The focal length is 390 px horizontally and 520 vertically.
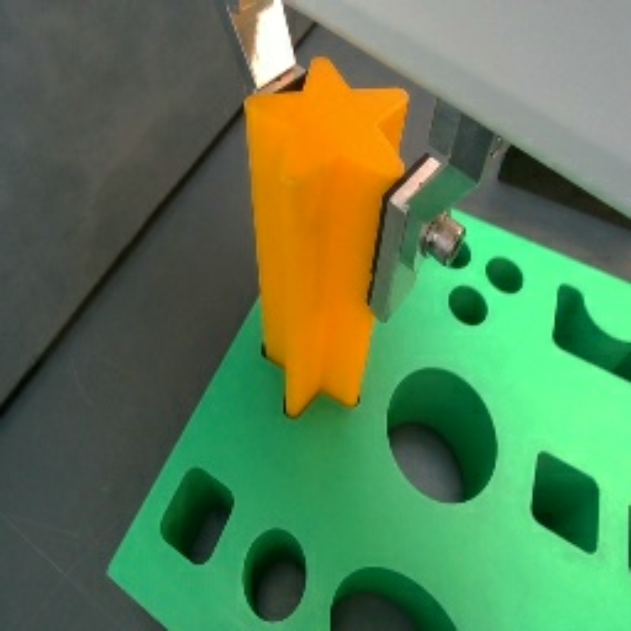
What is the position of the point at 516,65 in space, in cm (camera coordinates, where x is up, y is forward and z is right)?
(3.0, 6.1, 3.3)

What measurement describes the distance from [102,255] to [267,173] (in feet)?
0.714

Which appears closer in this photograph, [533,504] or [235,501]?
[235,501]

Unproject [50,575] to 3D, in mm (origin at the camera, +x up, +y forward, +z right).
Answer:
(-104, 205, -138)

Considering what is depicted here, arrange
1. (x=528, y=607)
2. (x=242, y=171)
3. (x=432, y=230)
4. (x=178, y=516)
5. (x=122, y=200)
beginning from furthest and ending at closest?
(x=242, y=171)
(x=122, y=200)
(x=178, y=516)
(x=528, y=607)
(x=432, y=230)

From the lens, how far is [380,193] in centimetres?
11.5

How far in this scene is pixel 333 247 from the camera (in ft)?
0.441

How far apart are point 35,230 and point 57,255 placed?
0.058 feet

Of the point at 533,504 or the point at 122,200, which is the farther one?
the point at 122,200

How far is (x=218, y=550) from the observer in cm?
16.3

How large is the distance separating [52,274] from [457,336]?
27.0 cm

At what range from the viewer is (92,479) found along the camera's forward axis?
22.8 cm

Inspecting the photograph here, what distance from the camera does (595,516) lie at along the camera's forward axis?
17.3cm

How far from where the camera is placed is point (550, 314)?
0.716ft

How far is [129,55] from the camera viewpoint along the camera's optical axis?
0.316 meters

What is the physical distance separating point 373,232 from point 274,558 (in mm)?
138

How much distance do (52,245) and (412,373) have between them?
0.829 ft

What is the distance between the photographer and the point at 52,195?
0.893 ft

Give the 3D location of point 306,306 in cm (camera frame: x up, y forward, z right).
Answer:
(0.3, 14.5, 0.0)

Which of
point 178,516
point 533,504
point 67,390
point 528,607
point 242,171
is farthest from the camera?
point 242,171

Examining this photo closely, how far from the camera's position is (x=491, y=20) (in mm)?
61

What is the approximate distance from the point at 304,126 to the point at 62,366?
0.761 feet

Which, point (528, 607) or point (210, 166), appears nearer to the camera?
point (528, 607)
